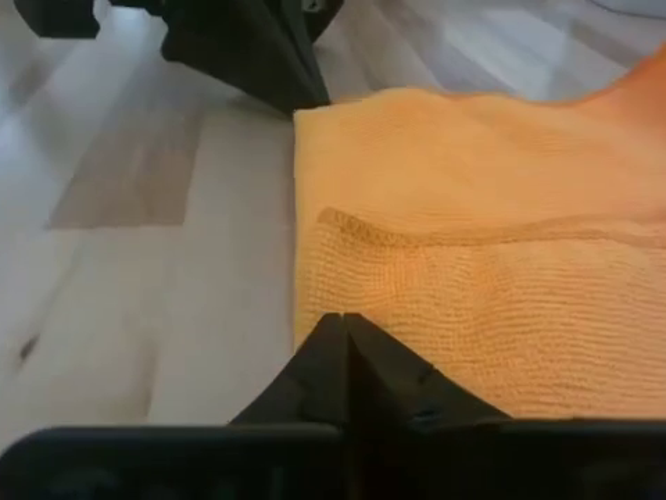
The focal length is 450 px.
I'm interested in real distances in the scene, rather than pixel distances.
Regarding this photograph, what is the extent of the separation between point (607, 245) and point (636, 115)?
4.57 inches

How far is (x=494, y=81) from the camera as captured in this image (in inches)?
10.48

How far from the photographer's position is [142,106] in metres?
0.210

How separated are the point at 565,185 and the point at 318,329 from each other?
0.438ft

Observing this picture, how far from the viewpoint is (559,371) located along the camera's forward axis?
0.381 feet

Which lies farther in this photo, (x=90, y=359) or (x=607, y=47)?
(x=607, y=47)

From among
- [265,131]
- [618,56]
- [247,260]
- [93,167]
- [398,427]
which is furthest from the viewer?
[618,56]

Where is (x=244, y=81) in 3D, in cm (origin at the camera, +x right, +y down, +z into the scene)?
(-4.4, -8.2, 21.7)

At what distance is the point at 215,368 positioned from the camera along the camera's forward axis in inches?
4.23

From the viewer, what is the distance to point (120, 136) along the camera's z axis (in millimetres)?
187

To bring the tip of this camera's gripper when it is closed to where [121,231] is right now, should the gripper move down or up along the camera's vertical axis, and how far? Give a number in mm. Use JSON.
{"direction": "up", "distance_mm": 25}

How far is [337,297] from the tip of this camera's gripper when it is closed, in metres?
0.017

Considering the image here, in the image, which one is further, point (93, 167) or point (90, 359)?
point (93, 167)

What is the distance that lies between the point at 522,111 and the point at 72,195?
0.203 metres

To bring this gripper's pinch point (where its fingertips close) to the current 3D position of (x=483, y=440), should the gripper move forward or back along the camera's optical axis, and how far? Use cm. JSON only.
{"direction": "back", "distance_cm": 6.7}

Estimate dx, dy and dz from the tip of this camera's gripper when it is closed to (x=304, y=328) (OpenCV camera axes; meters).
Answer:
(-0.009, 0.001, 0.007)

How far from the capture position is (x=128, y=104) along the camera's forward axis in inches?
8.28

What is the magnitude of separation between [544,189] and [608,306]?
0.059m

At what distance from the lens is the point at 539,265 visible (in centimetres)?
14.2

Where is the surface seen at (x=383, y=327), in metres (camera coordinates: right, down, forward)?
(0.013, 0.020, 0.121)

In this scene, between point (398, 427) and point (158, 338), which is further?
point (158, 338)

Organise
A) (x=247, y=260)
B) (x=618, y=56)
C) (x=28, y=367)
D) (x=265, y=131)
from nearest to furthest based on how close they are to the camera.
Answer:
(x=28, y=367) < (x=247, y=260) < (x=265, y=131) < (x=618, y=56)

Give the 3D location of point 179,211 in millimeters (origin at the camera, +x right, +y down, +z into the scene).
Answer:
(-54, -13, 152)

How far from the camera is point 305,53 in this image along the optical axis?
0.699 feet

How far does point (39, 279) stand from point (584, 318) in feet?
0.507

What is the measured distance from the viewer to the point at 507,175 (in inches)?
7.19

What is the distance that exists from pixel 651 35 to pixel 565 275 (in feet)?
1.055
